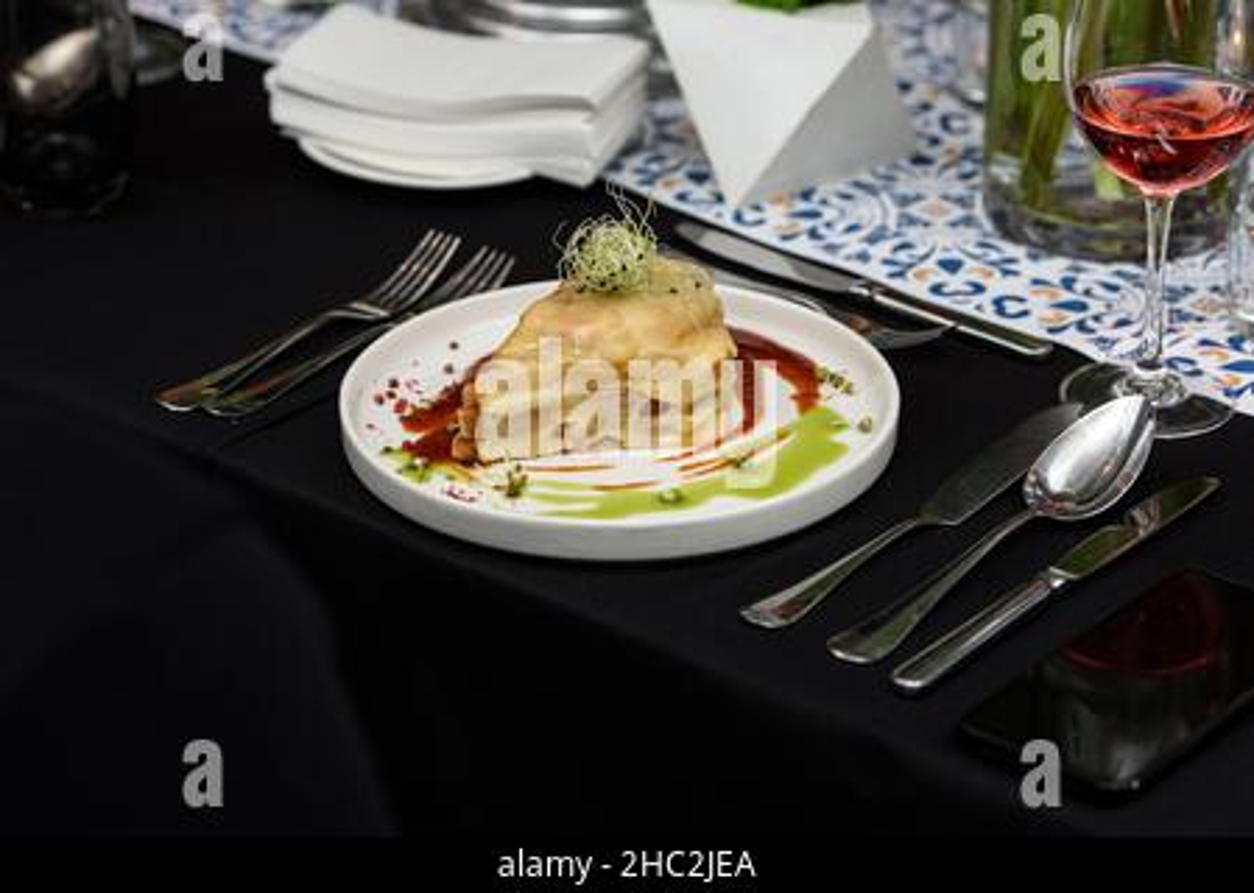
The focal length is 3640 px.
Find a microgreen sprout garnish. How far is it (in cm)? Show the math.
Position in the image: (610, 249)
Opposite edges: (573, 283), (649, 216)
Size in pixels = √((649 − 573)² + (283 − 216)²) = 101 px
Actual size ≈ 4.8 cm
Distance = focal length × actual size ÷ size in pixels = 3640 × 4.8 ÷ 101 = 173.0 cm
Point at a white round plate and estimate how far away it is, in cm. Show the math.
Position in the image: (593, 484)
Opposite edges: (347, 439), (895, 445)
Size in pixels = √((895 − 347)² + (445 − 439)²) = 548 px
Actual size ≈ 25.0 cm
Distance = focal length × actual size ÷ size in pixels = 3640 × 25.0 ÷ 548 = 166.1 cm
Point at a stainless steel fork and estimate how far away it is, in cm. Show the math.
Position in the image: (308, 369)
Opposite edges: (213, 414), (512, 258)
Size in pixels = √((512 − 213)² + (414 − 258)²) = 337 px
Actual size ≈ 17.8 cm
Distance = focal length × actual size ÷ size in pixels = 3640 × 17.8 ÷ 337 = 192.3 cm
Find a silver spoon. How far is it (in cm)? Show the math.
Position in the image: (1045, 495)
Opposite edges: (842, 659), (1152, 414)
Size in pixels = √((1152 − 842)² + (659 − 414)²) = 395 px
Actual size ≈ 18.1 cm
Distance = focal length × actual size ÷ size in pixels = 3640 × 18.1 ÷ 395 = 166.8 cm
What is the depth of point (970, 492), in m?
1.667
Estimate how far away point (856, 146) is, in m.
2.090
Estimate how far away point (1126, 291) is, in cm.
192.3
